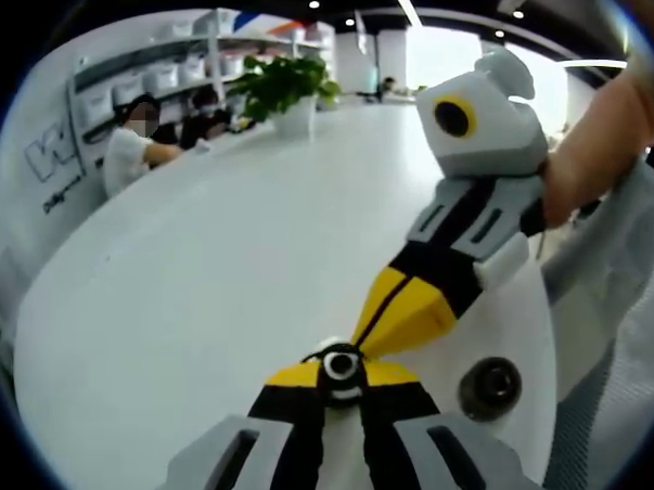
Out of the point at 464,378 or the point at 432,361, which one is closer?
the point at 464,378

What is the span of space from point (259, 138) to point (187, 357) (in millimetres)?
784

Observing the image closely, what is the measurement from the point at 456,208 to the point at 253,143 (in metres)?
0.72

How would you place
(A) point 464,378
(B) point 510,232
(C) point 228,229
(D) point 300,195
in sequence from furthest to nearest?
(D) point 300,195, (C) point 228,229, (A) point 464,378, (B) point 510,232

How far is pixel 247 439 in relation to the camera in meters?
0.05

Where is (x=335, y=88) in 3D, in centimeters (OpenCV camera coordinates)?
(2.2, -50.6, 61.9)

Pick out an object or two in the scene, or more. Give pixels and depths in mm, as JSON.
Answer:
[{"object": "held wheel", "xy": [340, 364], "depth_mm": 122}]

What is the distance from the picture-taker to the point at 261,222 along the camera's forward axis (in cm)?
28.4

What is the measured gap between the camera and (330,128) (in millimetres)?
740

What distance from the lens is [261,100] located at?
23.19 inches

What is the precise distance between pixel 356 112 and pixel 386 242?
114.5cm

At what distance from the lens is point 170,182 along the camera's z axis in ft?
1.71

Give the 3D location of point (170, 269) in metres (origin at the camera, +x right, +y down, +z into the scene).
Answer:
(-0.189, 0.027, 0.232)

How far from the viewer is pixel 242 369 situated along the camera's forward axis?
139 millimetres

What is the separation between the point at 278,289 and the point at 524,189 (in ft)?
0.64

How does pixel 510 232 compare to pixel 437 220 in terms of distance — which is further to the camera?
pixel 437 220

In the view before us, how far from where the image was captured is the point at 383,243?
231 mm

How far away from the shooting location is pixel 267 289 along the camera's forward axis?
0.20 m
